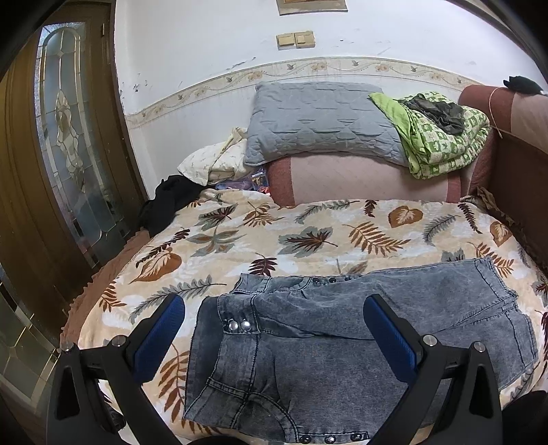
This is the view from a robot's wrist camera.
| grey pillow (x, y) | <322, 120> |
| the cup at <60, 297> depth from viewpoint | not in view |
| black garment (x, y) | <168, 202> |
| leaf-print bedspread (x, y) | <308, 236> |
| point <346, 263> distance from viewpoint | 18.0 inches |
